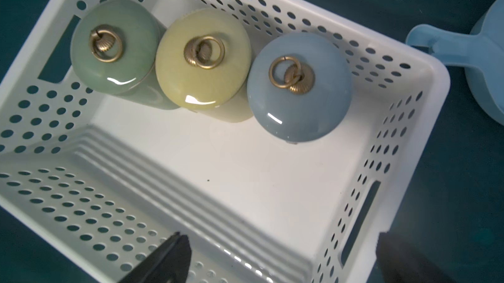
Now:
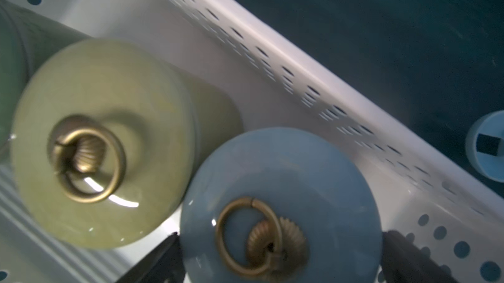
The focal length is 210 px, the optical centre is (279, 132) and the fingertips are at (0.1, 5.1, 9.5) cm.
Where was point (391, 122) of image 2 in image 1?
[355, 25]
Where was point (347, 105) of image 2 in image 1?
[328, 21]
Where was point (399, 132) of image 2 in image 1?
[360, 29]
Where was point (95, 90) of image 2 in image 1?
[203, 26]
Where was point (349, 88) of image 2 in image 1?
[329, 12]
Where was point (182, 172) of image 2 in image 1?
[249, 56]
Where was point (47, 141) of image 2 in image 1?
[183, 50]
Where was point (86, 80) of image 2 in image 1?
[199, 23]
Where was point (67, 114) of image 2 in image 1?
[191, 37]
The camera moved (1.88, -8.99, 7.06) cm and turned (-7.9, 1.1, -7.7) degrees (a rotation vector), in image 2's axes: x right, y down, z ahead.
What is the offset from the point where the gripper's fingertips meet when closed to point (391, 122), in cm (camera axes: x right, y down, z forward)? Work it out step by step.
Match in image 1: (355, 25)
Lens distortion: small, but non-square pixels can throw off triangulation
Depth by eye ~ 7.8 cm
Right of the camera = (x - centre x) * depth / focal length = (391 - 279) * 7.8 / 210 = 4.2 cm
Down from the camera = (y - centre y) * depth / focal length = (122 - 132) * 7.8 / 210 = -0.4 cm
From the fingertips = (right, down, depth) - fingertips = (4.2, -0.4, 7.8) - (0.1, 5.1, 9.5) = (4.1, -5.5, -1.7) cm
Between the fingers? no
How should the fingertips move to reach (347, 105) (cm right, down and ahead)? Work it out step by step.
Match in image 1: (328, 21)
Lens distortion: small, but non-square pixels can throw off triangulation
Depth by eye ~ 8.1 cm
Right of the camera = (x - centre x) * depth / focal length = (347 - 279) * 8.1 / 210 = 2.6 cm
Down from the camera = (y - centre y) * depth / focal length = (105 - 132) * 8.1 / 210 = -1.0 cm
From the fingertips = (right, down, depth) - fingertips = (2.6, -1.0, 8.1) - (0.1, 5.1, 9.5) = (2.5, -6.1, -1.4) cm
Between the fingers? no
